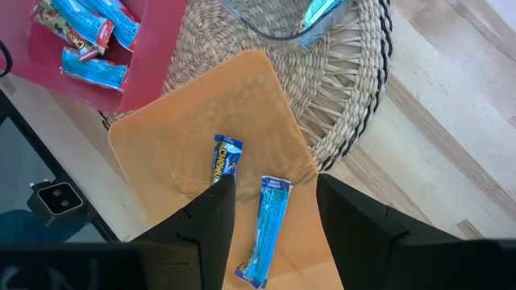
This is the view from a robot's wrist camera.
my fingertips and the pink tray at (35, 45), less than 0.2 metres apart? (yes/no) No.
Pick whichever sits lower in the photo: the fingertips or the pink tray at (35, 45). The fingertips.
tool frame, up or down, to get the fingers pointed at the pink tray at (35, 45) Up.
